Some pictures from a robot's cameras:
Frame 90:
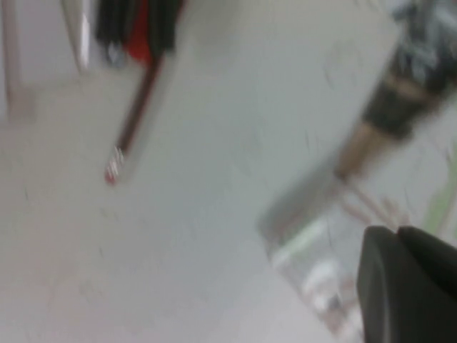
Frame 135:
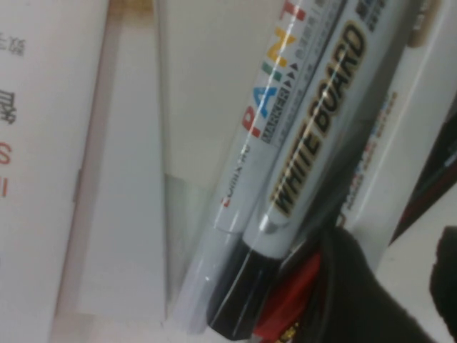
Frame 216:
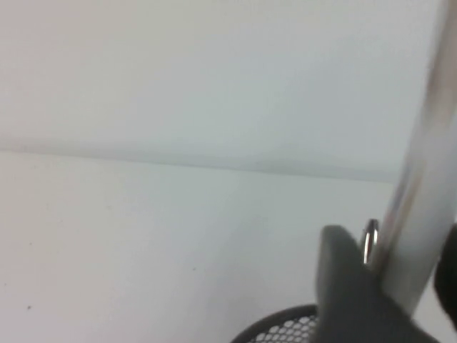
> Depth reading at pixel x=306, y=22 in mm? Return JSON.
{"result_mm": 399}
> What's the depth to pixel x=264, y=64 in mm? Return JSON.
{"result_mm": 438}
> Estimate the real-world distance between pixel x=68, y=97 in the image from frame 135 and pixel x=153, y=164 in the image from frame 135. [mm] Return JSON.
{"result_mm": 36}
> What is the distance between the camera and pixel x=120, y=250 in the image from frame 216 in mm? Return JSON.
{"result_mm": 416}
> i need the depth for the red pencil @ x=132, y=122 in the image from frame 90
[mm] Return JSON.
{"result_mm": 267}
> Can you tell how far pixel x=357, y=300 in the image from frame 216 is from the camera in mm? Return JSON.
{"result_mm": 77}
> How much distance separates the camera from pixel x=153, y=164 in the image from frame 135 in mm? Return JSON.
{"result_mm": 156}
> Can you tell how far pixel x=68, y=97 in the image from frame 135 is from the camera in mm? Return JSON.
{"result_mm": 146}
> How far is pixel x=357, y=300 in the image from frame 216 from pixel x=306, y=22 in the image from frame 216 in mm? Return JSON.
{"result_mm": 365}
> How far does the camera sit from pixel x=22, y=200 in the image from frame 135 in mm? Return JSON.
{"result_mm": 158}
